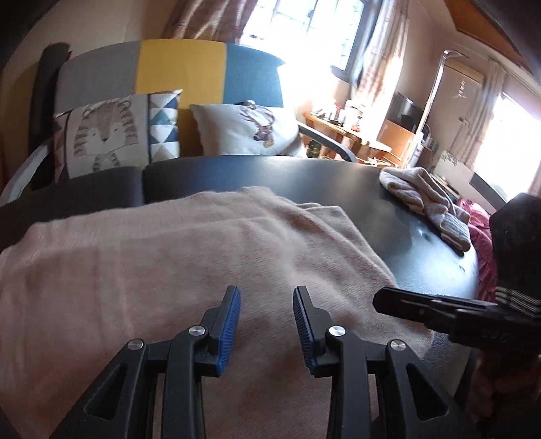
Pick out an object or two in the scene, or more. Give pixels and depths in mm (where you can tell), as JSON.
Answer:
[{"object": "black table", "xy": [422, 215], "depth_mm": 462}, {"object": "part-folded pink sweater", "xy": [188, 256]}]

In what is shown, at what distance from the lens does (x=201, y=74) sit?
63.8 centimetres

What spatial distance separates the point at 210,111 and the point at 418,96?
2.746 metres

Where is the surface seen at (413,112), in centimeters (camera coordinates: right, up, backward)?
(192.1, 161.2, -183.3)

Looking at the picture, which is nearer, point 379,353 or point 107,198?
point 379,353

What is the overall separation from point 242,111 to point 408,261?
0.779m

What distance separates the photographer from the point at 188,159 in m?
0.356

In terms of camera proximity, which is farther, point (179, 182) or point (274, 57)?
point (274, 57)

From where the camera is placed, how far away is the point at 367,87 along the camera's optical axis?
1.239m

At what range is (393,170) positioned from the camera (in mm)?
556

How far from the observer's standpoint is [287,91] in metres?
1.051

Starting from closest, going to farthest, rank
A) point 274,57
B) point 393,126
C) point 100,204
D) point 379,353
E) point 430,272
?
point 379,353, point 100,204, point 430,272, point 274,57, point 393,126

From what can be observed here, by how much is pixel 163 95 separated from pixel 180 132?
173 millimetres

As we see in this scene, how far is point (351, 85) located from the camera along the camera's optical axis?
4.295 feet

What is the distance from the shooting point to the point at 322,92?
4.108 ft

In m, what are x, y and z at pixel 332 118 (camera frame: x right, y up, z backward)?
(0.462, 0.821, -1.227)

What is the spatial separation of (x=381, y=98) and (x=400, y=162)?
761 mm

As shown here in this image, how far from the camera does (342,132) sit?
1.119 metres
